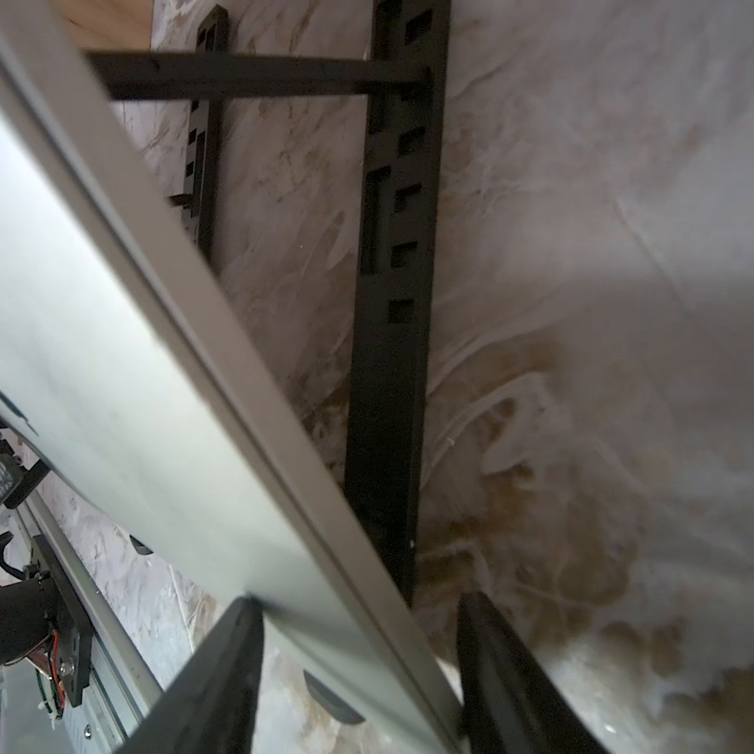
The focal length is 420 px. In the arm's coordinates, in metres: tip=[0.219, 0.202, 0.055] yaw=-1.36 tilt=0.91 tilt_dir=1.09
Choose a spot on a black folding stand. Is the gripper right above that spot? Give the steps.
Black folding stand: at (393, 326)
Going straight down, the gripper lands at: (464, 567)
Offset right in the picture ~ -0.020 m
Offset up in the picture ~ 0.068 m
Picture right, in the arm's axes = (cos(yaw), sin(yaw)) = (cos(-1.36), sin(-1.36)) = (0.209, -0.978)
Picture up, in the arm's axes = (-sin(yaw), cos(yaw)) = (0.978, 0.209)
Move = offset right * picture right + offset up * picture up = -0.020 * (0.209, -0.978) + 0.068 * (0.978, 0.209) = (0.062, 0.034) m
Target = tip + move = (0.219, 0.202) + (0.062, 0.034) = (0.281, 0.236) m
Length of the move = sqrt(0.062**2 + 0.034**2) = 0.071 m
Lined up (within 0.02 m)? 0.071 >= 0.02, so no
